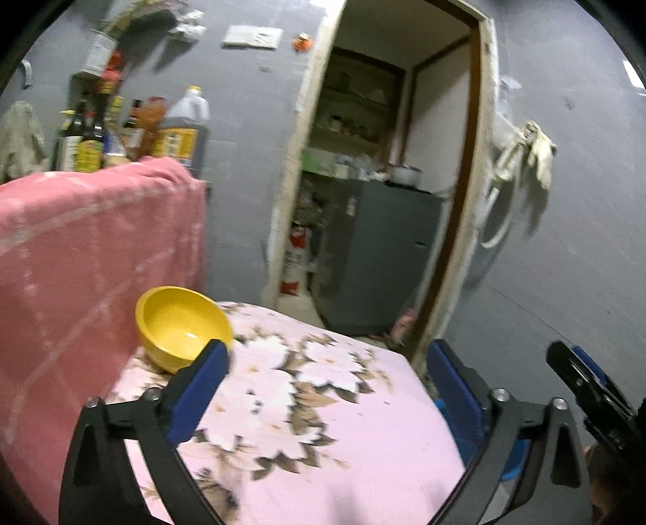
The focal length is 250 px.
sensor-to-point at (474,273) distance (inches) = 35.8
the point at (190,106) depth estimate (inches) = 17.3
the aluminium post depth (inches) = Not found.
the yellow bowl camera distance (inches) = 13.2
